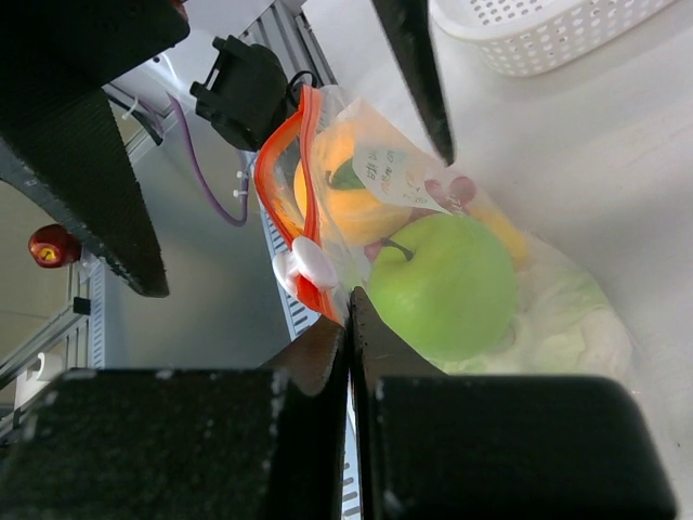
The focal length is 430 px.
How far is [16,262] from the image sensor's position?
754 millimetres

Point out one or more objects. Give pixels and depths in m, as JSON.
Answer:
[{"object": "green apple", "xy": [444, 287], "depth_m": 0.220}, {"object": "small red toy fruit", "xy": [49, 245], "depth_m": 0.701}, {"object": "white slider", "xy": [309, 263], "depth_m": 0.112}]

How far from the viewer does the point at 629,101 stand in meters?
0.32

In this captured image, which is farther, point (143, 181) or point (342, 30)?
point (143, 181)

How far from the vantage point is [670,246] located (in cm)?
27.9

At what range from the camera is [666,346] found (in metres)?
0.26

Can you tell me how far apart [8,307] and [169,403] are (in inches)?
36.81

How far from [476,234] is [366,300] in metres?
0.11

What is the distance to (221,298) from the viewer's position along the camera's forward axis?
1.681ft

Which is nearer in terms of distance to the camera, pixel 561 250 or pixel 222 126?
pixel 561 250

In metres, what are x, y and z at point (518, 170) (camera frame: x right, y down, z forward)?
(0.140, -0.077, 0.354)

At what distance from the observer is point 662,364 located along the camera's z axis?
263mm

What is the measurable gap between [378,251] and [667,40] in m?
0.29

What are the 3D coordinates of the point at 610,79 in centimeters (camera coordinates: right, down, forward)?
(20.6, -14.6, 33.3)

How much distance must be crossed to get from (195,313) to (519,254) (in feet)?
1.30

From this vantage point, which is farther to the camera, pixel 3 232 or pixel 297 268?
pixel 3 232

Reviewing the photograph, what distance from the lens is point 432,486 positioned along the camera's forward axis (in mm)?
29

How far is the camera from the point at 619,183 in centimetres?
30.7
